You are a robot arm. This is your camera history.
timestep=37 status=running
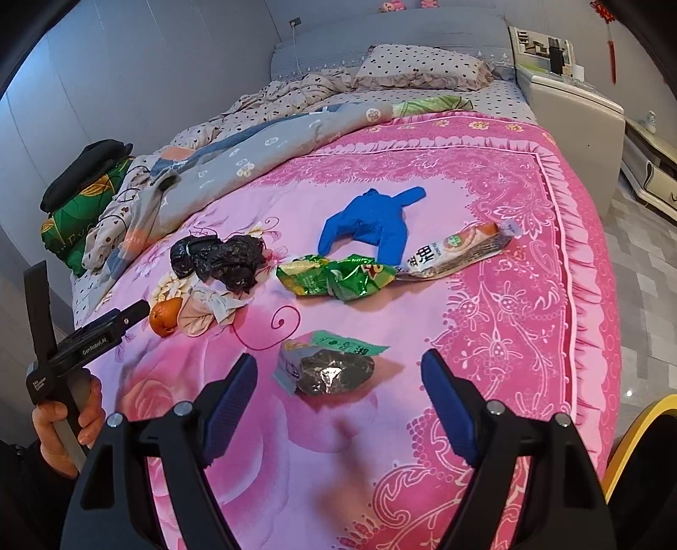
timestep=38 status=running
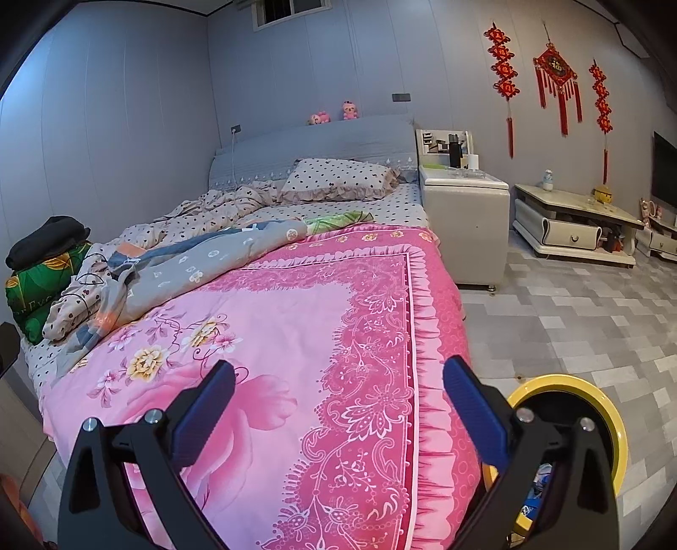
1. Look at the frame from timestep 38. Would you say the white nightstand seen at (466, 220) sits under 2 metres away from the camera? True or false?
True
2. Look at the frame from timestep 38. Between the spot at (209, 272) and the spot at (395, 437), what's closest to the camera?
The spot at (395, 437), it seems.
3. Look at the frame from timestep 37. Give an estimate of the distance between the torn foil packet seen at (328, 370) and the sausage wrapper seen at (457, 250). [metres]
Around 0.151 metres.
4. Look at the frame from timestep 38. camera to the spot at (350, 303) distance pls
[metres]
Maybe 0.495 metres.
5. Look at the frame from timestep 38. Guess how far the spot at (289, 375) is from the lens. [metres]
Maybe 0.362 metres.
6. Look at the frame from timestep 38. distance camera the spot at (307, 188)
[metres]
The depth is 1.666 metres.
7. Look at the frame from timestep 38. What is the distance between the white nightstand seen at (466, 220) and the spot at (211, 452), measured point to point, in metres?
Looks like 1.298 metres.
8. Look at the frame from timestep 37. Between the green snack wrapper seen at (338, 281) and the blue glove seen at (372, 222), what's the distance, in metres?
Best guess: 0.099 metres.
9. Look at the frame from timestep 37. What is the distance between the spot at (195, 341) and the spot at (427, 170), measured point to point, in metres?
Roughly 0.402 metres in a straight line.
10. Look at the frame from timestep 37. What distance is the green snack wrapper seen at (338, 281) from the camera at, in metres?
Close to 0.221 metres.
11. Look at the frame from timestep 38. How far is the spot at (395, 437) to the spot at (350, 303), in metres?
Roughly 0.289 metres in a straight line.
